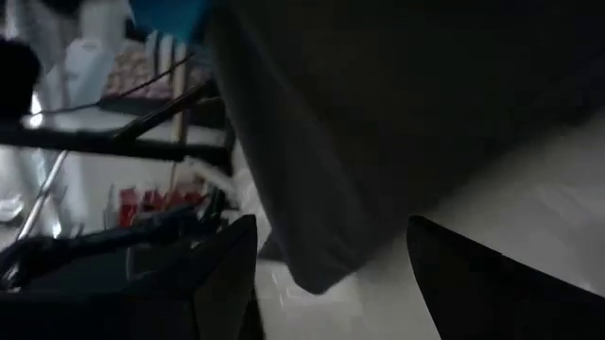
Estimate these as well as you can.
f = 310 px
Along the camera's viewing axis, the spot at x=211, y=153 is 65.8cm out.
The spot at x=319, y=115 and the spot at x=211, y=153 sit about 51.6cm from each other.
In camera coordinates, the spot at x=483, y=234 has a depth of 15.7cm.
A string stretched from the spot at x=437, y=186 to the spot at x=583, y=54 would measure 9.2cm.
